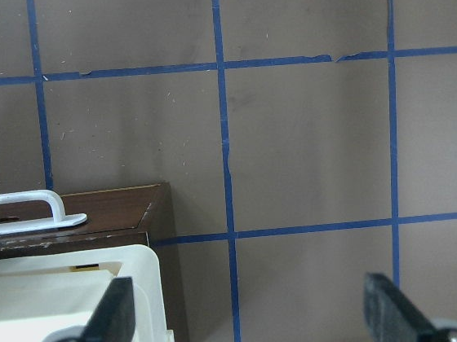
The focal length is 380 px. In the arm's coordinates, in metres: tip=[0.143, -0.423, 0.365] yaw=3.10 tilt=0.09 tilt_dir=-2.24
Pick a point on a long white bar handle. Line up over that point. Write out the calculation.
Long white bar handle: at (59, 220)
Spot straight below the gripper: (214, 181)
Error right in the picture ≈ -0.157 m
Error up in the picture ≈ -0.015 m
Picture right, in the arm's axes = (cos(yaw), sin(yaw)) = (cos(3.10), sin(3.10)) = (-0.999, 0.042)
Picture up, in the arm's axes = (-sin(yaw), cos(yaw)) = (-0.042, -0.999)
Move = error right × picture right + error up × picture up = -0.157 × (-0.999, 0.042) + (-0.015) × (-0.042, -0.999) = (0.157, 0.008) m
Goal = tip + move = (0.143, -0.423) + (0.157, 0.008) = (0.300, -0.415) m
Distance to move = √(0.157² + 0.008²) = 0.157 m
Already lined up (within 0.02 m)? 0.157 ≥ 0.02, so no
